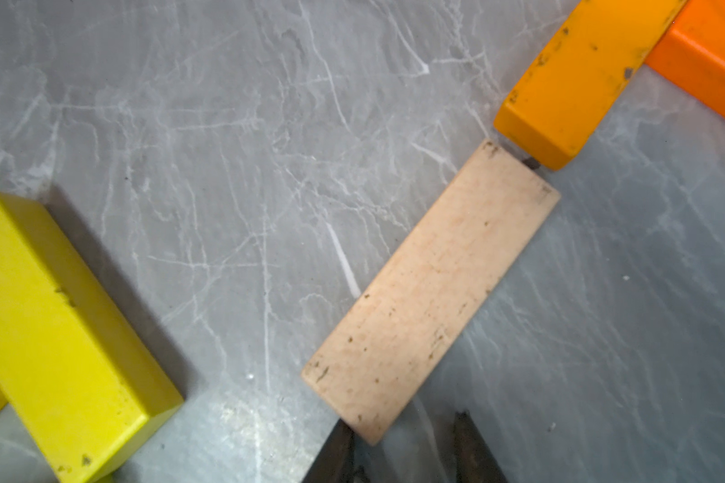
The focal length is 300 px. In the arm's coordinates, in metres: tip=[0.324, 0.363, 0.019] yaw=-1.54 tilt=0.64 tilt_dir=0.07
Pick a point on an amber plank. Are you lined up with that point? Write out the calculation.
Amber plank: at (586, 74)
Spot straight below the gripper: (408, 427)
Offset right in the image ≈ 0.060 m
Offset up in the image ≈ 0.109 m
Image right, in the arm's axes = (cos(yaw), sin(yaw)) = (cos(-1.54), sin(-1.54)) = (0.031, -1.000)
Image up, in the arm's axes = (-sin(yaw), cos(yaw)) = (1.000, 0.031)
Move = offset right * image right + offset up * image up = 0.060 * (0.031, -1.000) + 0.109 * (1.000, 0.031) = (0.111, -0.057) m
New position = tip + move = (0.324, 0.363) + (0.111, -0.057) = (0.435, 0.306) m
Distance to move = sqrt(0.111^2 + (-0.057)^2) = 0.125 m
Lined up (within 0.02 m)? 0.125 >= 0.02, so no
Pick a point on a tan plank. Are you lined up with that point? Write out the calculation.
Tan plank: at (431, 295)
Spot straight below the gripper: (408, 427)
Offset right in the image ≈ 0.008 m
Offset up in the image ≈ 0.040 m
Image right, in the arm's axes = (cos(yaw), sin(yaw)) = (cos(-1.54), sin(-1.54)) = (0.031, -1.000)
Image up, in the arm's axes = (-sin(yaw), cos(yaw)) = (1.000, 0.031)
Move = offset right * image right + offset up * image up = 0.008 * (0.031, -1.000) + 0.040 * (1.000, 0.031) = (0.040, -0.007) m
New position = tip + move = (0.324, 0.363) + (0.040, -0.007) = (0.364, 0.356) m
Distance to move = sqrt(0.040^2 + (-0.007)^2) = 0.041 m
Lined up (within 0.02 m)? 0.041 >= 0.02, so no
